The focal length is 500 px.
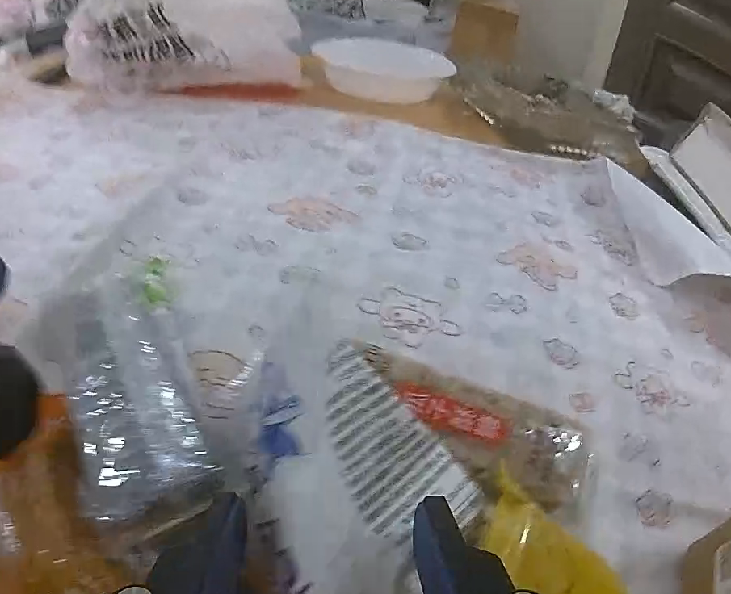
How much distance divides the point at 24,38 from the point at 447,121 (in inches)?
59.57

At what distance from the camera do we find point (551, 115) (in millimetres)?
428

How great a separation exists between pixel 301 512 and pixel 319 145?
304 mm

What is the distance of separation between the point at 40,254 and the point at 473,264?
9.60 inches

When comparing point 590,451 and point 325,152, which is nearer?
point 590,451

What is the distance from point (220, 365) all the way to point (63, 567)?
0.110 metres

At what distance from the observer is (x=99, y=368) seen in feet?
0.525

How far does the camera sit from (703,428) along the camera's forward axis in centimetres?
20.8

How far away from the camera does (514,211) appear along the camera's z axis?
12.72 inches

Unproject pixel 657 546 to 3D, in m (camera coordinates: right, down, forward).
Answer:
(0.122, 0.094, 0.158)

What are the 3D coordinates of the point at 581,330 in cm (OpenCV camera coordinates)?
(11.4, 1.4, 24.5)

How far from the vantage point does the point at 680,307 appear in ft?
0.921

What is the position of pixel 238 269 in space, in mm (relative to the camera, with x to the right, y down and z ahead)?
(-63, -14, 244)

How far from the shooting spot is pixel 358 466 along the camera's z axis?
0.114 m

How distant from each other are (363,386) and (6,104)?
52.0 cm

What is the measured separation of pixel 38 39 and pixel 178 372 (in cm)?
152.9

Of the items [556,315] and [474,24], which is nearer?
[556,315]

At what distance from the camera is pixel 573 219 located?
13.14 inches

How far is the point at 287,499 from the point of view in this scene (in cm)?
9.7

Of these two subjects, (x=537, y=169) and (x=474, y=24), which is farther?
(x=474, y=24)

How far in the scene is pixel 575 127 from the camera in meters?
0.412

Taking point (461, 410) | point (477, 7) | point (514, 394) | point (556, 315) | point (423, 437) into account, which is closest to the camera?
point (423, 437)

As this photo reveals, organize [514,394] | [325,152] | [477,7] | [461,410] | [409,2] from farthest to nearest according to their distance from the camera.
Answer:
[409,2]
[477,7]
[325,152]
[514,394]
[461,410]
